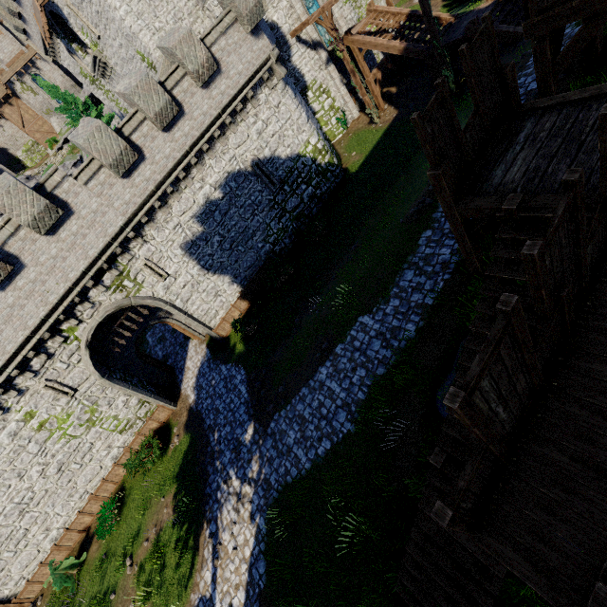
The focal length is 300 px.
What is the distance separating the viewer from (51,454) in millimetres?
15586

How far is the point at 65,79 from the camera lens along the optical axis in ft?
135

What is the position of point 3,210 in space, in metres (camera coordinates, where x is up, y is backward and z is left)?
(3.61, -11.73, 11.61)

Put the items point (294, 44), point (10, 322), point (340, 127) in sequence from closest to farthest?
point (10, 322) → point (294, 44) → point (340, 127)

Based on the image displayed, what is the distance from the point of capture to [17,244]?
41.2 ft

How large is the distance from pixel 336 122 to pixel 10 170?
2014 inches

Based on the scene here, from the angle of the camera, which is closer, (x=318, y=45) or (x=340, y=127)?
(x=318, y=45)

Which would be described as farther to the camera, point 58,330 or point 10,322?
point 58,330

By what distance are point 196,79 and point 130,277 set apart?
33.6 feet

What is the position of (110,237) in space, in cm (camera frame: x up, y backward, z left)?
(311, -1432, 911)

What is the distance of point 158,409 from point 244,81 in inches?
749

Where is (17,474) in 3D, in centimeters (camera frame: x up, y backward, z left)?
(-843, -1494, 1407)

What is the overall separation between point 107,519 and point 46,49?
41.2 metres

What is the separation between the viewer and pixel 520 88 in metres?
11.1

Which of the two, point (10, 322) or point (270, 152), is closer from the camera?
point (10, 322)

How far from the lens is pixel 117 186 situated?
46.2 feet

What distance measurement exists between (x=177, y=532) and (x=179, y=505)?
1.08 metres

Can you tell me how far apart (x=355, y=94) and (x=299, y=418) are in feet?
86.4

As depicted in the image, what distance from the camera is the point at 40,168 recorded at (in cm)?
4244

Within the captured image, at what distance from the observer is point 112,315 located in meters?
16.2

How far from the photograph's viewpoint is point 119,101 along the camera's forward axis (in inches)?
1211

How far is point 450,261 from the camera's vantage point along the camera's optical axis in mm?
9938

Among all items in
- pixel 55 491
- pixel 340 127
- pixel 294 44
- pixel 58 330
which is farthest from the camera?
pixel 340 127
